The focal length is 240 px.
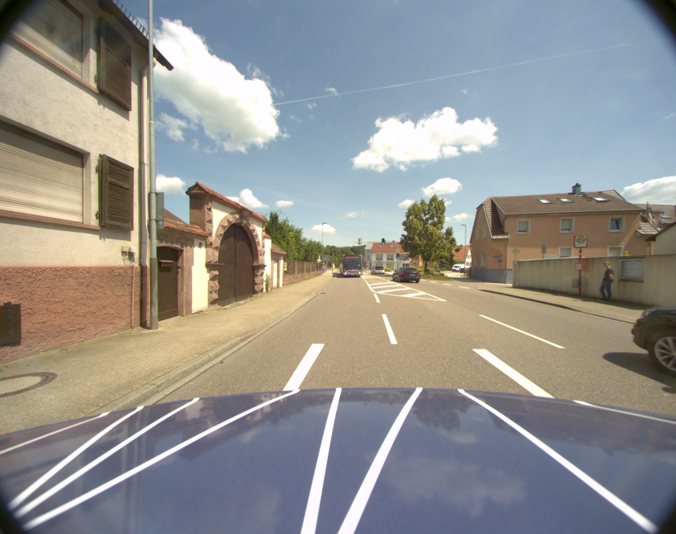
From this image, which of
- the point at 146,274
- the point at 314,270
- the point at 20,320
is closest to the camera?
the point at 20,320

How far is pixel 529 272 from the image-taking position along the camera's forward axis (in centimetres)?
1635

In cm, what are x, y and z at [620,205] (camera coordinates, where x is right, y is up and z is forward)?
(2662, 606, 2248)

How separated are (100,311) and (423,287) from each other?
55.4 feet

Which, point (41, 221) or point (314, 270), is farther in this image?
point (314, 270)

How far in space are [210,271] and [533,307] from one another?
12.8 m

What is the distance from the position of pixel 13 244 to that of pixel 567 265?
775 inches

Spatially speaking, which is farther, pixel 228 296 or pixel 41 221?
pixel 228 296

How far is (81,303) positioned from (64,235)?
4.04 feet

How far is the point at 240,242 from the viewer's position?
10989mm

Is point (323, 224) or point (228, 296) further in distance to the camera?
point (323, 224)

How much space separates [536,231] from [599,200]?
779cm

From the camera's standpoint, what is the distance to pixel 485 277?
26.7 metres

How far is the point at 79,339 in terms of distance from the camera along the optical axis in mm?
4344

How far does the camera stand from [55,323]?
3983 millimetres

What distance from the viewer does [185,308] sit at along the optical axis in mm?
7106

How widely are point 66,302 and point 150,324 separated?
6.12 ft

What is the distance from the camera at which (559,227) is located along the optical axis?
75.5 ft

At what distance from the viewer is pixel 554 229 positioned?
2315cm

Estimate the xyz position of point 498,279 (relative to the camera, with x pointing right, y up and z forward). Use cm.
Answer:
(1664, -104, 2487)

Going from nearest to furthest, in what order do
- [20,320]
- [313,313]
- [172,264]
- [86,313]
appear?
[20,320] < [86,313] < [172,264] < [313,313]

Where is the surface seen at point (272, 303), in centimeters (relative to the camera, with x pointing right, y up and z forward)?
(-307, -154, 1092)

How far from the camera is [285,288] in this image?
16049 millimetres
